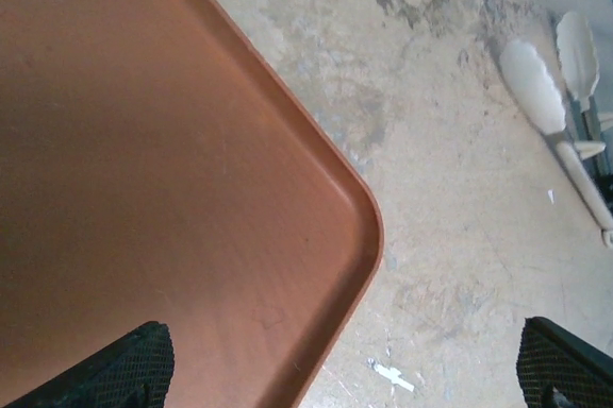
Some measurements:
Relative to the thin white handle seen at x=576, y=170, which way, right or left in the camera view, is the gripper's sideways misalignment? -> left
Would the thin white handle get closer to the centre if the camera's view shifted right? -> yes
